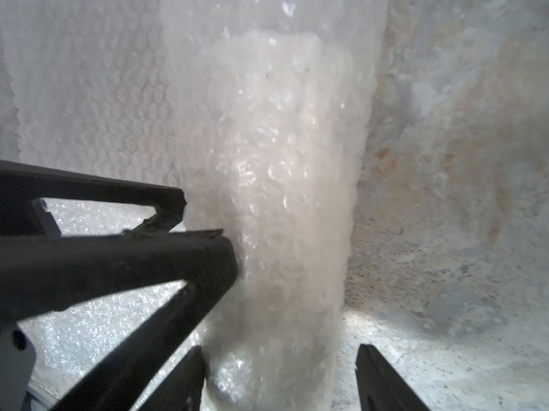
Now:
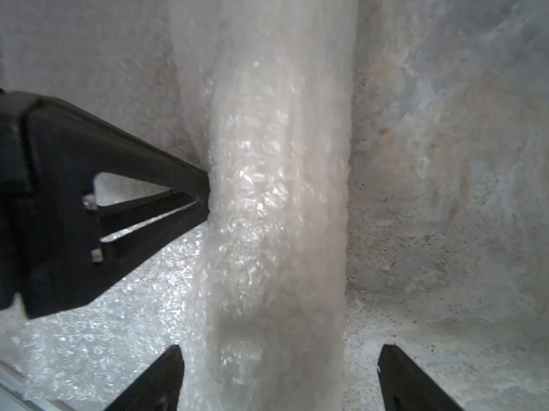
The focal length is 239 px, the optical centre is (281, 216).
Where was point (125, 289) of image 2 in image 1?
hidden
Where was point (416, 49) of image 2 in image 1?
[402, 48]
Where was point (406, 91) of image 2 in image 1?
[400, 100]
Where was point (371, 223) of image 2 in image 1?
[390, 261]
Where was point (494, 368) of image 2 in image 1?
out of view
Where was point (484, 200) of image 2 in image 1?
[536, 211]
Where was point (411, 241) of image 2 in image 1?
[444, 275]
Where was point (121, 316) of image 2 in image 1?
hidden
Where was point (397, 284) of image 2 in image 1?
[437, 326]
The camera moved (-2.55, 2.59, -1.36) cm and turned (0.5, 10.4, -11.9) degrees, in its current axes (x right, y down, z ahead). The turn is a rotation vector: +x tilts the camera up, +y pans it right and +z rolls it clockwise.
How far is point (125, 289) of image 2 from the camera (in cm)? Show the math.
Match in image 1: hidden, so can't triangulate
Depth ≈ 17.3 cm
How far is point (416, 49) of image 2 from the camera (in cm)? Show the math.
Match in image 1: (402, 48)
Lens distortion: small, but non-square pixels can throw off triangulation
Depth ≈ 12.6 cm
